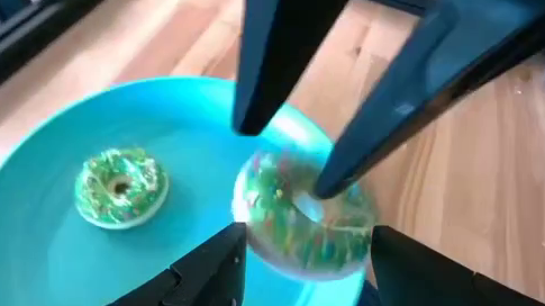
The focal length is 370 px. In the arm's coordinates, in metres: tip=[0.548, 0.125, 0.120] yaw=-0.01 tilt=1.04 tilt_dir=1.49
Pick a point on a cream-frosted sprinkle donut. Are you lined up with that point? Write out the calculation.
Cream-frosted sprinkle donut: pixel (303, 227)
Going straight down, the gripper lands at: (317, 244)
Error right in the image ~ -0.006 m
Error up in the image ~ 0.001 m
Image right, in the arm's axes = (cos(yaw), sin(yaw)) = (cos(-0.01), sin(-0.01)) = (1.000, -0.010)
Image up, in the arm's axes = (-sin(yaw), cos(yaw)) = (0.010, 1.000)
Move = error right * image right + error up * image up = -0.006 * (1.000, -0.010) + 0.001 * (0.010, 1.000) = (-0.006, 0.001) m
Goal = tip + move = (0.548, 0.125) + (-0.006, 0.001) = (0.542, 0.126) m
Distance to move = sqrt((-0.006)**2 + 0.001**2) = 0.006 m
Lined up (within 0.02 m)? 0.006 < 0.02, so yes
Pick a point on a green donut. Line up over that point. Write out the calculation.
Green donut: pixel (121, 186)
Going straight down, the gripper lands at: (317, 244)
Error right in the image ~ -0.093 m
Error up in the image ~ 0.071 m
Image right, in the arm's axes = (cos(yaw), sin(yaw)) = (cos(-0.01), sin(-0.01)) = (1.000, -0.010)
Image up, in the arm's axes = (-sin(yaw), cos(yaw)) = (0.010, 1.000)
Move = error right * image right + error up * image up = -0.093 * (1.000, -0.010) + 0.071 * (0.010, 1.000) = (-0.092, 0.072) m
Goal = tip + move = (0.548, 0.125) + (-0.092, 0.072) = (0.456, 0.197) m
Distance to move = sqrt((-0.092)**2 + 0.072**2) = 0.117 m
Lined up to begin with (within 0.02 m)? 0.117 >= 0.02, so no
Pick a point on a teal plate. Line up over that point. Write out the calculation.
Teal plate: pixel (24, 267)
Going straight down, the gripper lands at: (317, 244)
Error right in the image ~ -0.136 m
Error up in the image ~ 0.030 m (measured in the arm's xy plane; from this camera angle, the point appears below the landing spot)
Image right, in the arm's axes = (cos(yaw), sin(yaw)) = (cos(-0.01), sin(-0.01)) = (1.000, -0.010)
Image up, in the arm's axes = (-sin(yaw), cos(yaw)) = (0.010, 1.000)
Move = error right * image right + error up * image up = -0.136 * (1.000, -0.010) + 0.030 * (0.010, 1.000) = (-0.136, 0.031) m
Goal = tip + move = (0.548, 0.125) + (-0.136, 0.031) = (0.412, 0.156) m
Distance to move = sqrt((-0.136)**2 + 0.031**2) = 0.139 m
Lined up to begin with (within 0.02 m)? 0.139 >= 0.02, so no
